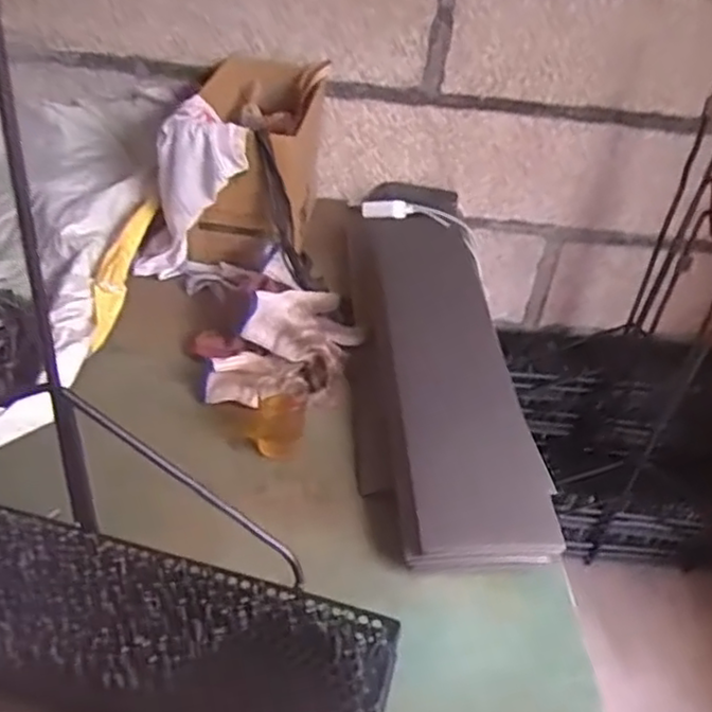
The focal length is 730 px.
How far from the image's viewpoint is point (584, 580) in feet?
4.915

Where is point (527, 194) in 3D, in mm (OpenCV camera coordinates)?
(327, -309, 1403)

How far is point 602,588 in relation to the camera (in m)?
1.488

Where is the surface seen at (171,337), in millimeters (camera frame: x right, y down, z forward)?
(-264, -26, 1048)

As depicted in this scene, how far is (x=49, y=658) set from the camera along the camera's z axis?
0.559 m

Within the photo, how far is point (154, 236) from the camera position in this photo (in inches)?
46.93

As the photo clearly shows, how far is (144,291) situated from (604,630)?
3.393 feet

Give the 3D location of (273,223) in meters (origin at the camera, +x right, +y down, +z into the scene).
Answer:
(-0.123, -0.199, 1.100)

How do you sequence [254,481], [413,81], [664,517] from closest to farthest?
[254,481] → [413,81] → [664,517]

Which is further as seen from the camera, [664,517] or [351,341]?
[664,517]

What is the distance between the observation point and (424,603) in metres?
0.737

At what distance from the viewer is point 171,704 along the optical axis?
550 millimetres

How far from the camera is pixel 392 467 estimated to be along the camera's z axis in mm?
844

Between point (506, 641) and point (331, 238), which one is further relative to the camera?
point (331, 238)

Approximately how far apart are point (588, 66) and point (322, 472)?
84.5cm

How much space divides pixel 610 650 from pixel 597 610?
0.091m

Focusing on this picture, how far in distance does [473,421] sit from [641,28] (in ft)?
2.277

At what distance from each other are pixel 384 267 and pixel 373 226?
77 millimetres

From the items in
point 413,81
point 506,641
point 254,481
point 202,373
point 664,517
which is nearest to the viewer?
point 506,641

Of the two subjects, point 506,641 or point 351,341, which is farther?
point 351,341

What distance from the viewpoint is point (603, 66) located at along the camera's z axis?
4.054 ft

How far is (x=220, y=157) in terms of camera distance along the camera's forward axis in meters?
1.049

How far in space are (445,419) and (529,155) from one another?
1.792 ft
